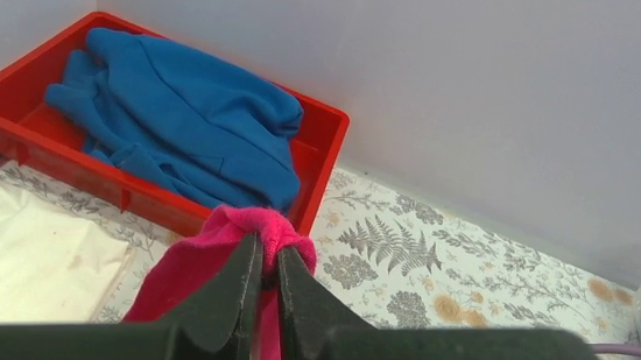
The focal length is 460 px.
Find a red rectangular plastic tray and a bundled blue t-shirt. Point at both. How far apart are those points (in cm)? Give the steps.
Red rectangular plastic tray: pixel (7, 110), depth ~ 57.7 cm
Bundled blue t-shirt: pixel (170, 113), depth ~ 58.9 cm
Offset in the image plane ~ 20.7 cm
Depth offset = 58.9 - 57.7 = 1.2 cm
Total distance = sqrt(offset in the image plane**2 + depth offset**2) = sqrt(20.7**2 + 1.2**2) = 20.7 cm
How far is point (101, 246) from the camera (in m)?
0.481
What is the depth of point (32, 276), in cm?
44.2
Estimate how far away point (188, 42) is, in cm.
70.5
